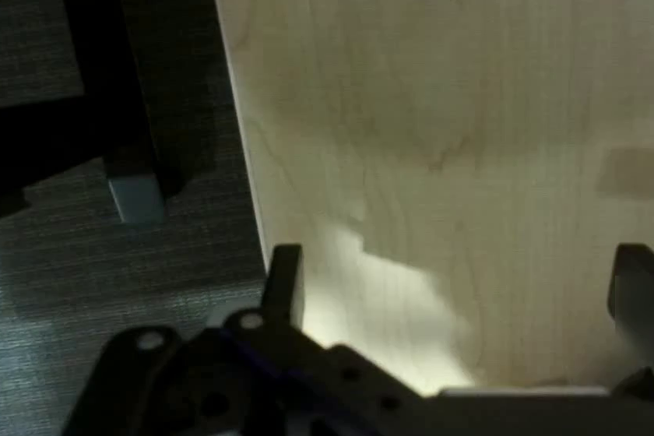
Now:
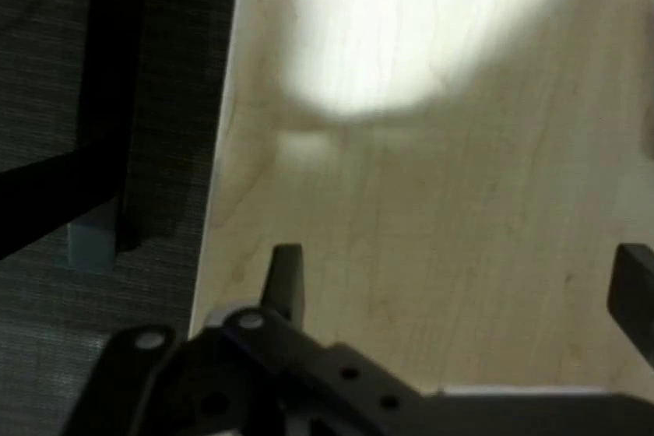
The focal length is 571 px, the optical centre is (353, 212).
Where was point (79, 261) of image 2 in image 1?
[132, 217]
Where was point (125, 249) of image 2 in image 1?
[172, 194]
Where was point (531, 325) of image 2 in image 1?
out of view
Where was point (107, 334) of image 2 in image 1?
[186, 288]
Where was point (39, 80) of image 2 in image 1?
[32, 53]
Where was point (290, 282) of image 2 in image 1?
on the gripper
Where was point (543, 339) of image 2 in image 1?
out of view
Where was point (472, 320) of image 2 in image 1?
out of view
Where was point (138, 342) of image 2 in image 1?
on the gripper
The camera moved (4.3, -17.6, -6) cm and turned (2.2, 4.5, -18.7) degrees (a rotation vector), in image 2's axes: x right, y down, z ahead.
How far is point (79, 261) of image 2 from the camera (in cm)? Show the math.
In image 1: (132, 217)
Lens distortion: small
With the camera's turn undone = (132, 217) rotated by (-2.2, -4.5, 18.7) degrees = (87, 158)
Shift in y = 158 - 261 = -103 px
Pixels from centre = 158 - 212 = -54 px
Depth = (focal length · move down - pixels from centre · move ahead) / shift = (571 · (-17.6) - (-54) · (-6)) / (-103) = (-10049.6 - 324) / (-103) = -10373.6 / (-103) = 100.7 cm
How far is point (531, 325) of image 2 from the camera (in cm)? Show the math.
In image 1: out of view, so can't triangulate
Depth ≈ 29.7 cm
